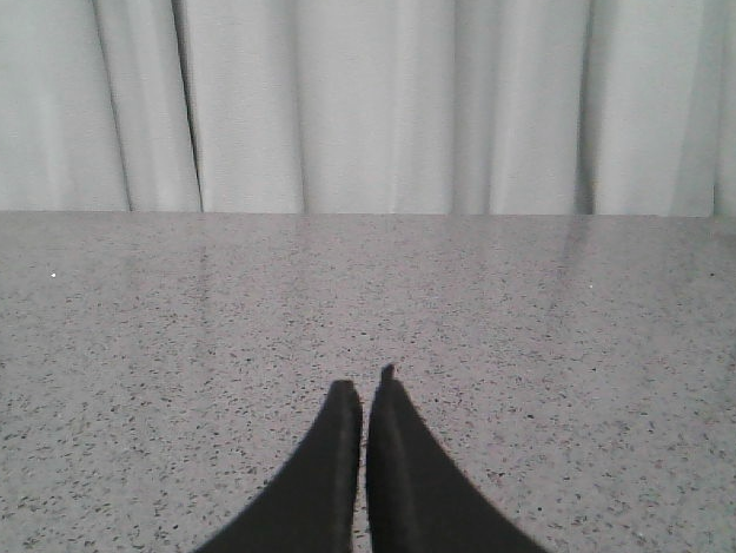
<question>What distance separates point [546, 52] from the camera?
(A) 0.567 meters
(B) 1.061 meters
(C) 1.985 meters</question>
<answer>A</answer>
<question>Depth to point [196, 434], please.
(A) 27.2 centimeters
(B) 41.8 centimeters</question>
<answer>A</answer>
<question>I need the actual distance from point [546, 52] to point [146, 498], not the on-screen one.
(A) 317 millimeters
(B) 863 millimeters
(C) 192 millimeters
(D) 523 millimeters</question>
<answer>D</answer>
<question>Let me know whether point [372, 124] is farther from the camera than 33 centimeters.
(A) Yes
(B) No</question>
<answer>A</answer>
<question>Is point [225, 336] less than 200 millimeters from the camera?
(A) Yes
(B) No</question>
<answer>B</answer>
